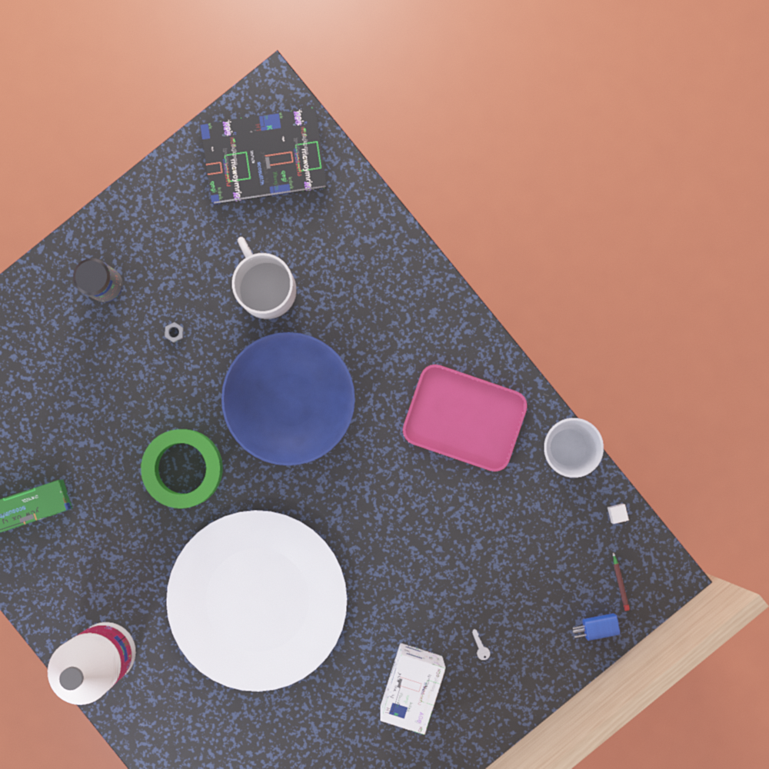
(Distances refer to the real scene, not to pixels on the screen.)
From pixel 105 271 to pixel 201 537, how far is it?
421mm

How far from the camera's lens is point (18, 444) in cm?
272.6

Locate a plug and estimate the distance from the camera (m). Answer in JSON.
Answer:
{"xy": [599, 627], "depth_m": 2.681}

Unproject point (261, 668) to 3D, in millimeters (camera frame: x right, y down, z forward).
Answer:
(-182, 420, 2705)

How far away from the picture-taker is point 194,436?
2679 millimetres

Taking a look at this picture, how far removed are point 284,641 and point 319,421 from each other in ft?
1.083

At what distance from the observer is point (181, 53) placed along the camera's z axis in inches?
132.76

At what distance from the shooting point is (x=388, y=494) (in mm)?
2725

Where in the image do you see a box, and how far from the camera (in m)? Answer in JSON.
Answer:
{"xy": [412, 688], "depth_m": 2.572}

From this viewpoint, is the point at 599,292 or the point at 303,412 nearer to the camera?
the point at 303,412

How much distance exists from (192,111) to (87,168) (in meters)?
0.220

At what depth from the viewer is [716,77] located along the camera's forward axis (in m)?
3.373

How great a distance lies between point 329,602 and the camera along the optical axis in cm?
270.6

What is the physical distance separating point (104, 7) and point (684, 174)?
43.71 inches

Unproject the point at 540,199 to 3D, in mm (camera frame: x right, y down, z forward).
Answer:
(288, -340, 3365)

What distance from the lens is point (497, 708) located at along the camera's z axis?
106.89 inches

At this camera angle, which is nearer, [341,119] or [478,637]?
[478,637]

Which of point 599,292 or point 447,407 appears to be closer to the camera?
point 447,407

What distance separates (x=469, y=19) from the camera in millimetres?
3375
